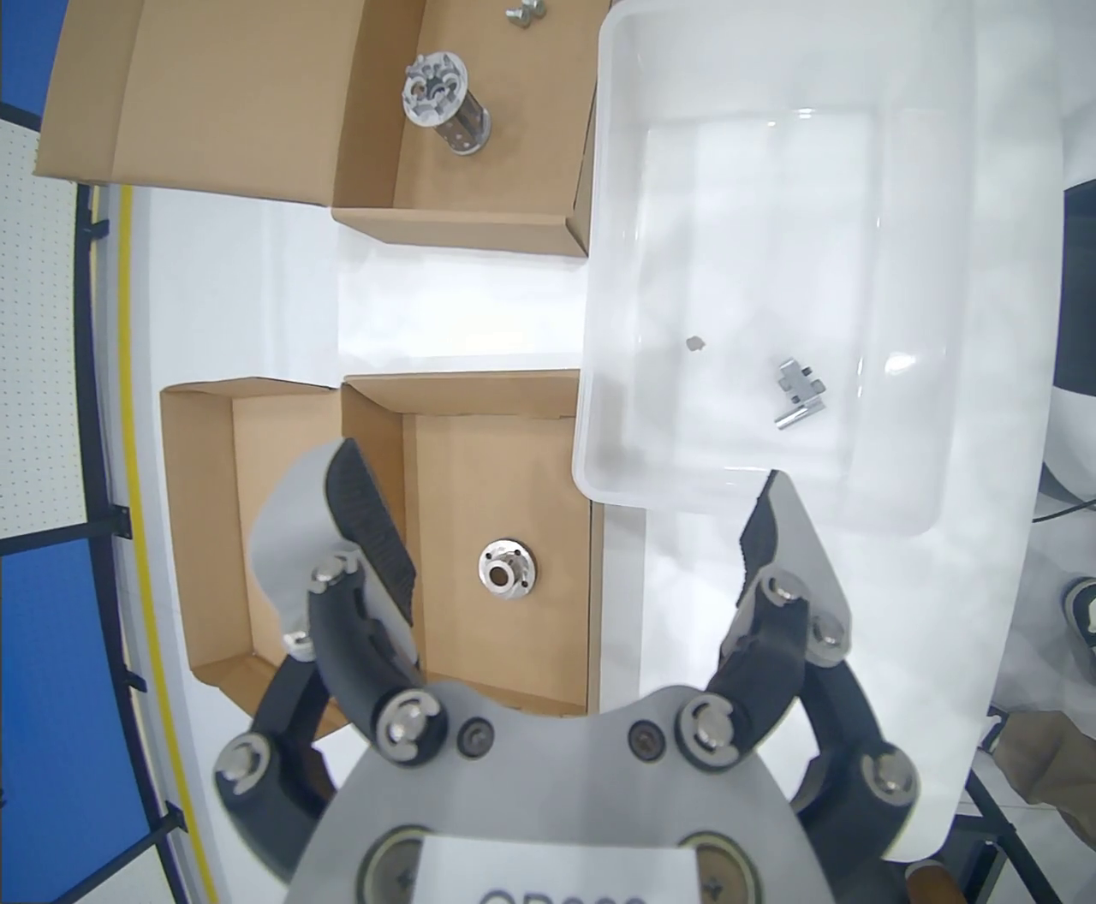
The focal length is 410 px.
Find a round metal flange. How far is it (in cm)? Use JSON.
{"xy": [507, 568], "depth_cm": 35.7}
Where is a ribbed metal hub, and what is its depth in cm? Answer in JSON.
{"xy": [443, 109], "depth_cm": 29.5}
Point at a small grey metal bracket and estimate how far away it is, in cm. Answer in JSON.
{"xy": [801, 395], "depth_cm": 28.7}
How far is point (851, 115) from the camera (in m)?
0.265
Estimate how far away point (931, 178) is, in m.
0.254
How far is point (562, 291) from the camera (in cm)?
33.6
